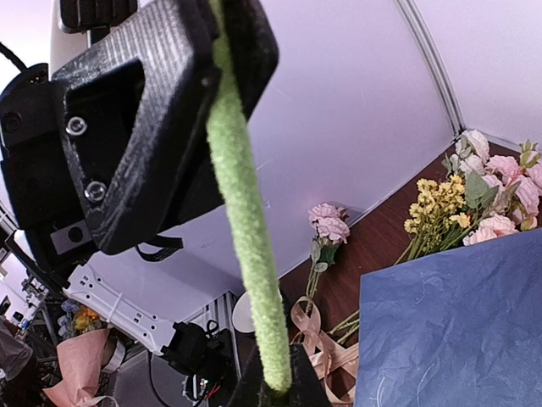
Which of the spot at (x=256, y=127) or the stem located at (x=246, y=254) is the shorter distance from the camera? -> The stem located at (x=246, y=254)
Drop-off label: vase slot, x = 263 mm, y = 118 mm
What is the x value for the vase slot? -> The x value for the vase slot is 263 mm.
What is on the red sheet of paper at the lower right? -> The sheet at the lower right is dark blue, not red, and nothing is lying on the part in view.
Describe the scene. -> A black gripper holds a fuzzy light green stem over a dark wooden-looking table with pale panels behind it. Pink and yellow flowers, a pinkish ribbon and a dark blue sheet lie on the table. At the lower left there is a white and black robot arm and something wrapped in pink paper.
